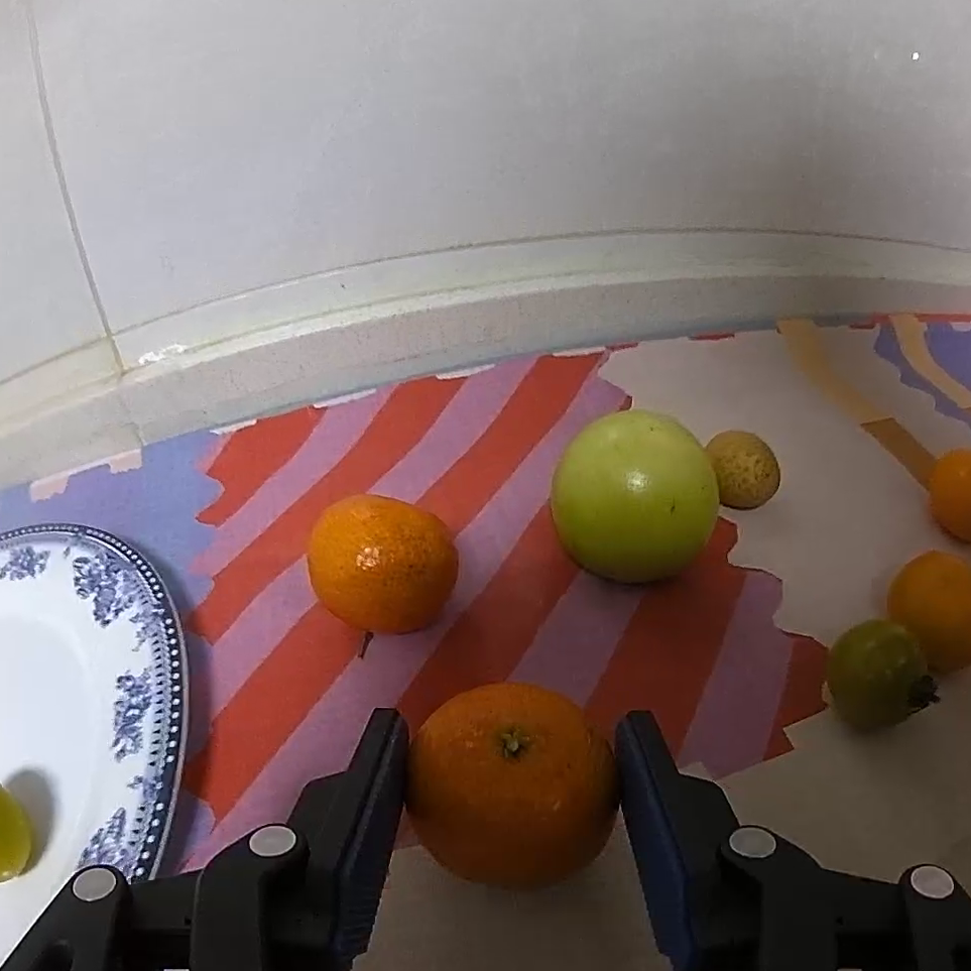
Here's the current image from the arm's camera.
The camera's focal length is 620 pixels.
The vector from the blue-patterned plate seen at <33, 669> to the orange seen at <509, 773> has a length of 17.1 cm.
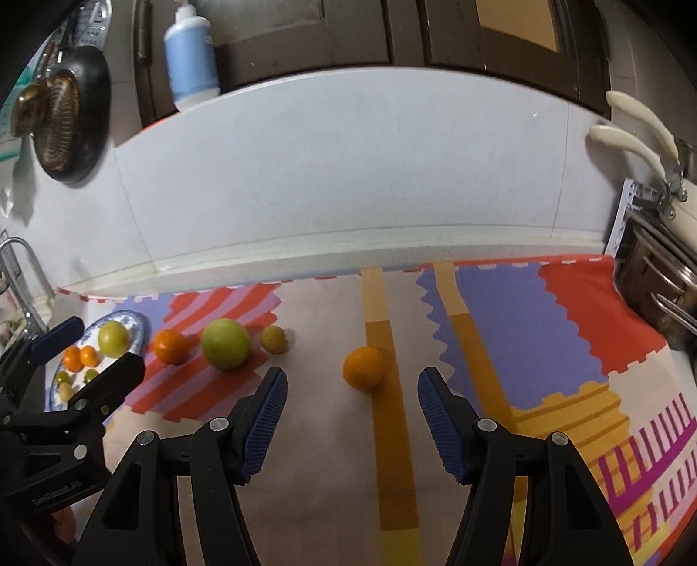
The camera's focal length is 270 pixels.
The vector from the orange seen at <364, 366> to the blue-and-white plate seen at <134, 321> has a length of 33.8 cm.
